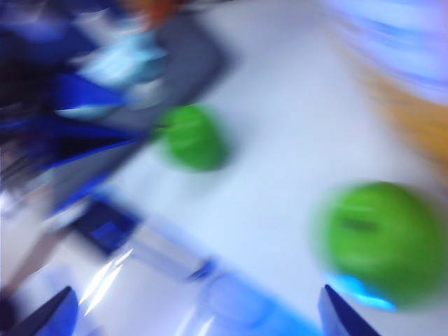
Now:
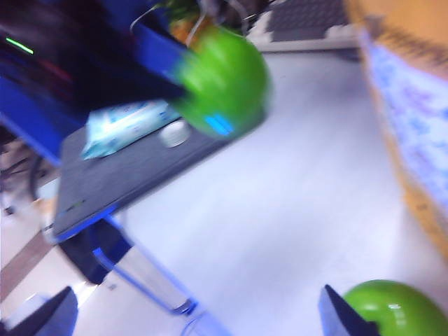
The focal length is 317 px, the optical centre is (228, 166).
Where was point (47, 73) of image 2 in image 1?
moved
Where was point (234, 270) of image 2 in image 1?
[226, 208]
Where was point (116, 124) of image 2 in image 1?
hidden
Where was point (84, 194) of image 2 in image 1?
[73, 167]
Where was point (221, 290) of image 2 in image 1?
[216, 228]
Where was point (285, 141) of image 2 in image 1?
[265, 77]
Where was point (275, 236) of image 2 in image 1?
[263, 168]
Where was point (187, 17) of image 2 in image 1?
out of view
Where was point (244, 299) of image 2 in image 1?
[239, 232]
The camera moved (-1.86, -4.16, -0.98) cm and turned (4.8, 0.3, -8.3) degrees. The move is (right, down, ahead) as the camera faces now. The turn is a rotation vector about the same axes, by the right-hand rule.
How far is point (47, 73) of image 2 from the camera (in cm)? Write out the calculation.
Match in image 1: it moved, so can't triangulate
Depth by eye ≈ 19.8 cm
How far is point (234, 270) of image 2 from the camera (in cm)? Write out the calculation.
Match in image 1: (226, 208)
Lens distortion: small
Corrected for the turn = (226, 208) rotated by (-4.8, -0.3, 8.3) degrees = (216, 234)
Parallax in y = 234 − 270 = -36 px
Pixels from centre = 234 − 166 = 68 px
Depth = (focal length × move down − pixels from centre × move ahead) / parallax = (317 × (-4.16) − 68 × (-0.98)) / (-36) = (-1318.72 − (-66.64)) / (-36) = -1252.08 / (-36) = 34.8 cm
